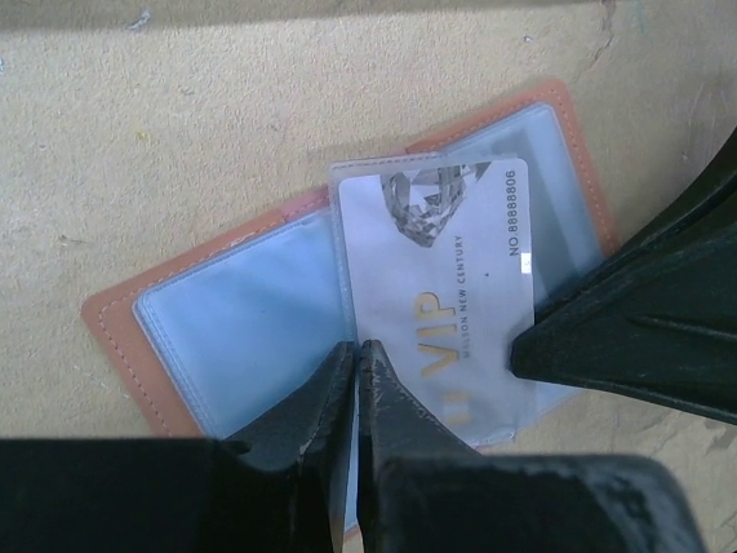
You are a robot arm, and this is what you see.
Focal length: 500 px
> What's the distance to the VIP card at <449, 290> from the camera position?
1) 153 mm 2) 306 mm
1
> Estimate how far from the lens the point at <695, 122> is.
1) 39 mm 2) 407 mm 3) 85 mm 4) 186 mm
4
> From this vantage point, how far off is the point at <575, 66>?
1) 169 mm 2) 243 mm 3) 117 mm 4) 81 mm
1
